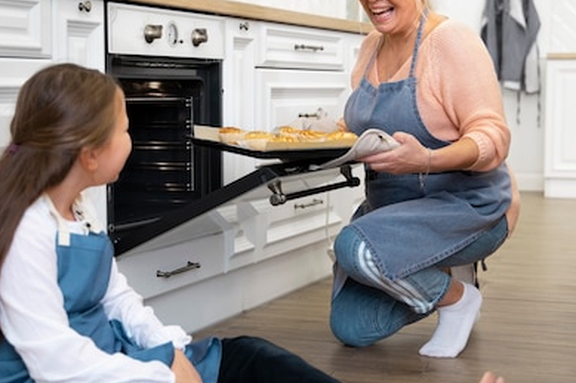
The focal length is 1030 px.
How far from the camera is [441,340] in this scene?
2.71 meters

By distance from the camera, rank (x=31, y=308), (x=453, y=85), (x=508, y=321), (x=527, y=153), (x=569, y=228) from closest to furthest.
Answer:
1. (x=31, y=308)
2. (x=453, y=85)
3. (x=508, y=321)
4. (x=569, y=228)
5. (x=527, y=153)

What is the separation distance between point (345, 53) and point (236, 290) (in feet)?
3.55

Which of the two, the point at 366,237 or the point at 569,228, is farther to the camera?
the point at 569,228

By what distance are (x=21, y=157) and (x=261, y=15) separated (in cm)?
143

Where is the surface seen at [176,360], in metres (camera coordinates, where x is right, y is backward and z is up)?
(-0.20, -1.81, -0.30)

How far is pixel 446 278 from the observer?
2674 millimetres

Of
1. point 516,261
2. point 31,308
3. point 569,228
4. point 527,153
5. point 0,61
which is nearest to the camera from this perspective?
point 31,308

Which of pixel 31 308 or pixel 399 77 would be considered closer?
pixel 31 308

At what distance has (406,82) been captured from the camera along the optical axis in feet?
8.61

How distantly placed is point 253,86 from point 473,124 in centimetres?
82

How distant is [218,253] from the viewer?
2965 millimetres

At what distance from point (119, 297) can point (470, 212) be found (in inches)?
41.0

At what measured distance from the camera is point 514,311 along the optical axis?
325 cm

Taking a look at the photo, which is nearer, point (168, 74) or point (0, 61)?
point (0, 61)

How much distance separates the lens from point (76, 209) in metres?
1.83

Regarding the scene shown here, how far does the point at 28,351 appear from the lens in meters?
1.65

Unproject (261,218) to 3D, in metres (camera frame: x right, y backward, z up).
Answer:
(-0.08, -3.19, -0.08)

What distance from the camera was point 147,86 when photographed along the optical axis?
267 centimetres

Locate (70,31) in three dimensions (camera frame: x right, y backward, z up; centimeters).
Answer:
(-48, -224, 35)

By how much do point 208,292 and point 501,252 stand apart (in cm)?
182

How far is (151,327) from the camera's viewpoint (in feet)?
6.27

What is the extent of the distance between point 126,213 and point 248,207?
0.49m
